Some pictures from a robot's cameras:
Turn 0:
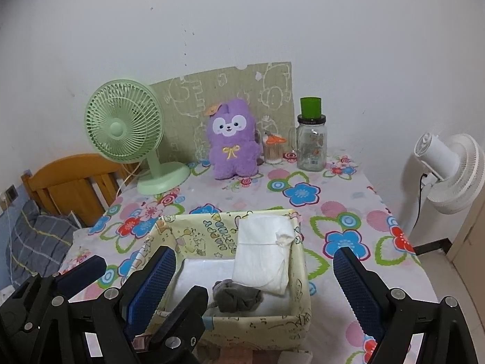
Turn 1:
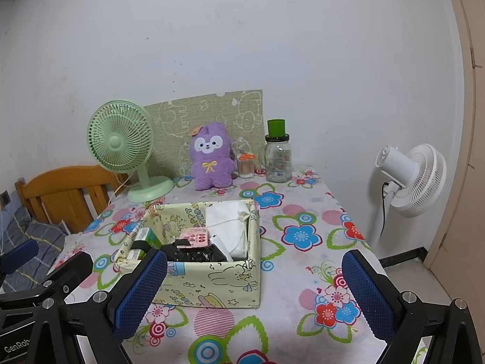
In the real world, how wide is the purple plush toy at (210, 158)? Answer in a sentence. I'd put it at 13.8 centimeters.
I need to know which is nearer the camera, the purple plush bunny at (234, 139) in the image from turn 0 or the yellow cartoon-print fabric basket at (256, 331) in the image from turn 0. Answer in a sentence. The yellow cartoon-print fabric basket is in front.
